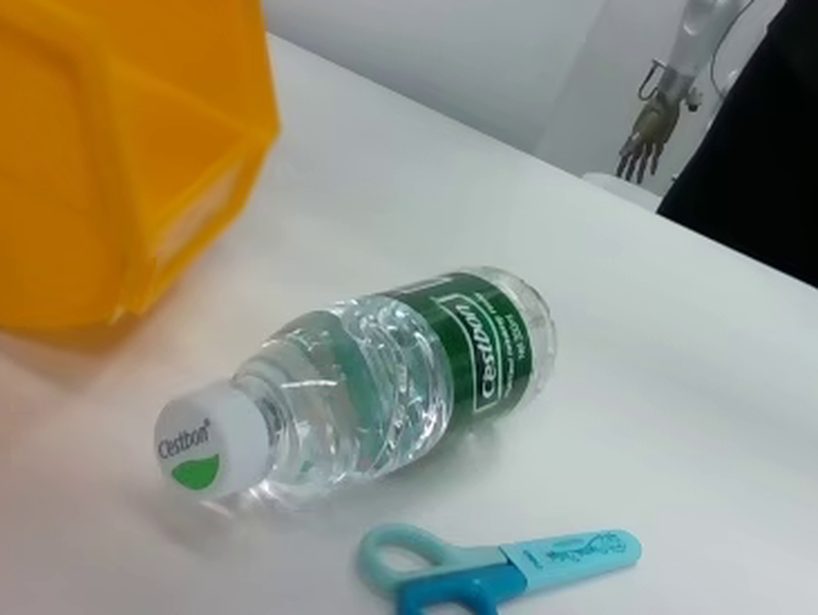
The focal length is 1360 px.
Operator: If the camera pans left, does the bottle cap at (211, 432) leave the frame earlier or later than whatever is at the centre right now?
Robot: later
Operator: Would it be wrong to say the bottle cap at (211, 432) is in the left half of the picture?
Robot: no
